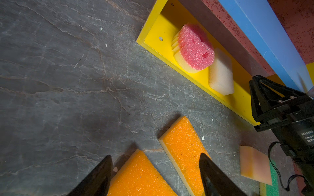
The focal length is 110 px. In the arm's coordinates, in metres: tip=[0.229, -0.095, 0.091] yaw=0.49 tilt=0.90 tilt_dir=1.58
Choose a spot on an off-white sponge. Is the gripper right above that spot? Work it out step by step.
Off-white sponge: pixel (221, 74)
Where the gripper would land: (126, 149)
Error right in the picture: about 0.220 m
Error up in the picture: about 0.155 m
Picture right, in the arm's axes = (cos(yaw), sin(yaw)) = (cos(0.49), sin(0.49)) = (0.882, 0.471)
Picture up, in the arm's axes = (-sin(yaw), cos(yaw)) = (-0.471, 0.882)
Move = error right * picture right + error up * picture up = 0.220 * (0.882, 0.471) + 0.155 * (-0.471, 0.882) = (0.121, 0.240) m
New position = tip + move = (0.229, -0.095) + (0.121, 0.240) = (0.350, 0.145) m
Length of the move = sqrt(0.121^2 + 0.240^2) = 0.269 m
Lined up (within 0.02 m)? 0.269 >= 0.02, so no
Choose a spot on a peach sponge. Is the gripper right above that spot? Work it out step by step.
Peach sponge: pixel (254, 164)
Where the gripper would land: (126, 149)
Error right in the picture: about 0.326 m
Error up in the picture: about -0.050 m
Picture right, in the arm's axes = (cos(yaw), sin(yaw)) = (cos(0.49), sin(0.49)) = (0.882, 0.471)
Picture up, in the arm's axes = (-sin(yaw), cos(yaw)) = (-0.471, 0.882)
Move = error right * picture right + error up * picture up = 0.326 * (0.882, 0.471) + (-0.050) * (-0.471, 0.882) = (0.311, 0.109) m
New position = tip + move = (0.229, -0.095) + (0.311, 0.109) = (0.540, 0.014) m
Length of the move = sqrt(0.311^2 + 0.109^2) = 0.330 m
Lined up (within 0.02 m)? 0.330 >= 0.02, so no
